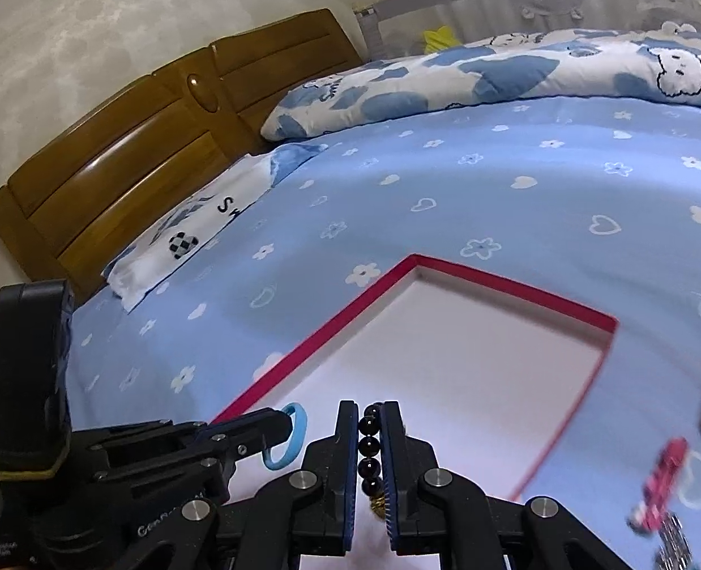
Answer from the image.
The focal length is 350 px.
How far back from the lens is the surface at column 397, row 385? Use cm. ~26.1 cm.
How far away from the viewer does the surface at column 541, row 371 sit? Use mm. ~216 mm.
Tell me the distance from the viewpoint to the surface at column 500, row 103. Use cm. ~74.4 cm.
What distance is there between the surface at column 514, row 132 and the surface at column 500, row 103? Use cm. ~25.9 cm.
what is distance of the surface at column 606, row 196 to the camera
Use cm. ~32.7 cm.
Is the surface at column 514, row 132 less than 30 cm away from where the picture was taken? No.
